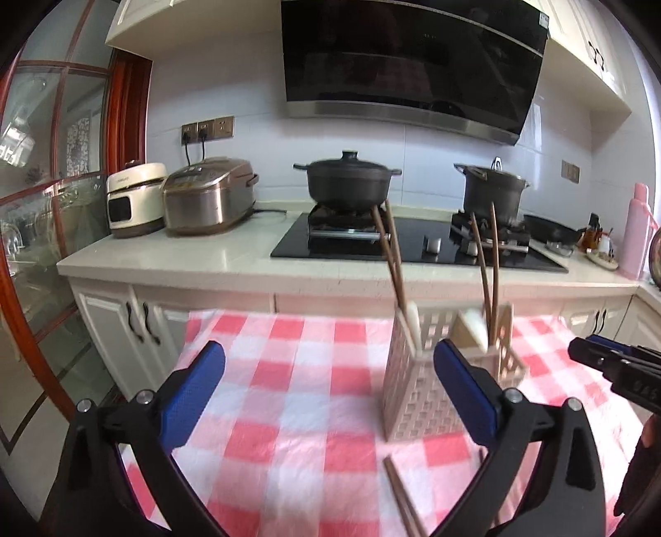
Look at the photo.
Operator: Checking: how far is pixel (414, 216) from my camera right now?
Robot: 0.93 m
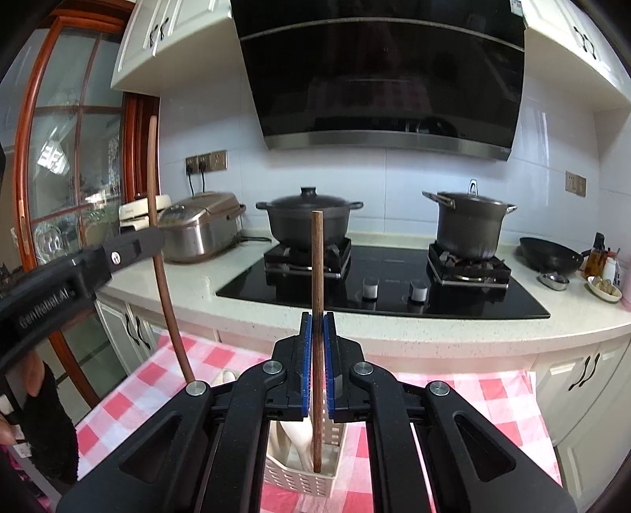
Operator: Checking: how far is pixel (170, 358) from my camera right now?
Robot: 0.44 m
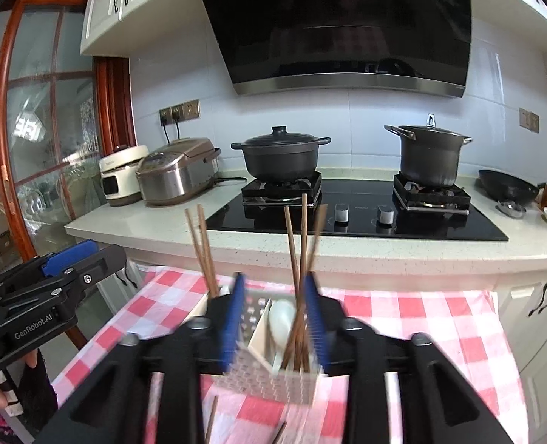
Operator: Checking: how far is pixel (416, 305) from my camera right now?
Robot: 0.37 m
